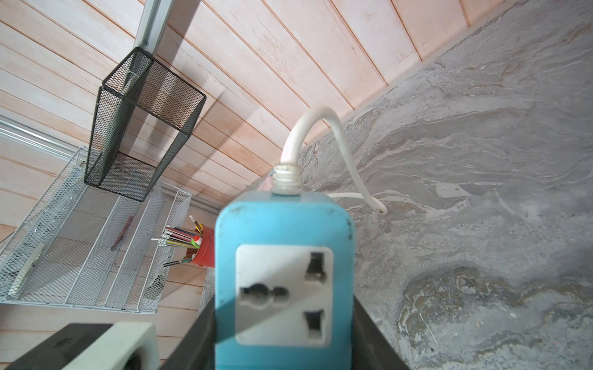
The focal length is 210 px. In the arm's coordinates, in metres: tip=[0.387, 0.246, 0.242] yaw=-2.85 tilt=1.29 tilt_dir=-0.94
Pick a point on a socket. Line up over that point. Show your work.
Socket: pixel (284, 293)
Spot straight below the gripper: (453, 334)
Gap right in the image ≈ 0.025 m (as if seen from straight overhead; perspective puts the point's pixel left of the landing spot)
Gap up in the image ≈ -0.004 m
Image right, in the arm's axes = (cos(yaw), sin(yaw)) = (cos(-2.85), sin(-2.85)) = (-0.958, -0.287)
Image up, in the arm's axes = (-sin(yaw), cos(yaw)) = (0.287, -0.958)
Move = gap right × image right + gap up × image up = 0.025 × (-0.958, -0.287) + (-0.004) × (0.287, -0.958) = (-0.025, -0.003) m
Goal = tip + move = (0.387, 0.246) + (-0.025, -0.003) = (0.362, 0.243) m
Length of the move = √((-0.025)² + (-0.003)²) = 0.025 m
Lined up before the move (within 0.02 m)? 0.025 ≥ 0.02, so no
